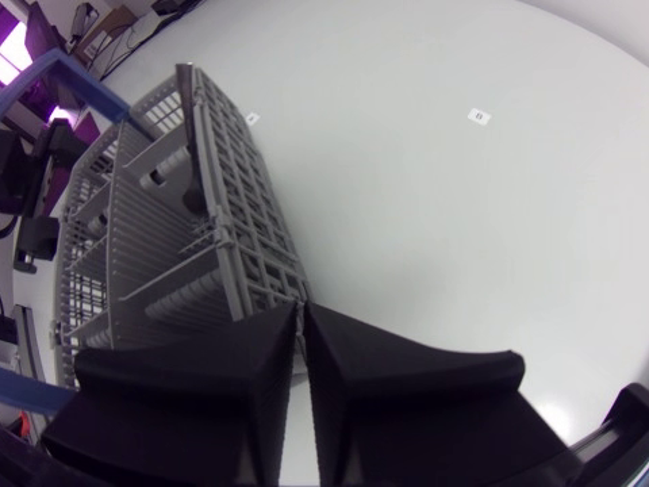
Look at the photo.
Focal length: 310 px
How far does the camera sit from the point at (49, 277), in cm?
37.1

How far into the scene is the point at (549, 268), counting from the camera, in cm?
17.0

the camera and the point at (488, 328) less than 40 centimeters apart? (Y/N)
Y

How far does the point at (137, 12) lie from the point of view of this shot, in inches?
41.6

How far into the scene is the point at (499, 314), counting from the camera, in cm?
17.4

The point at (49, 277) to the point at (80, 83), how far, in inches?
16.6

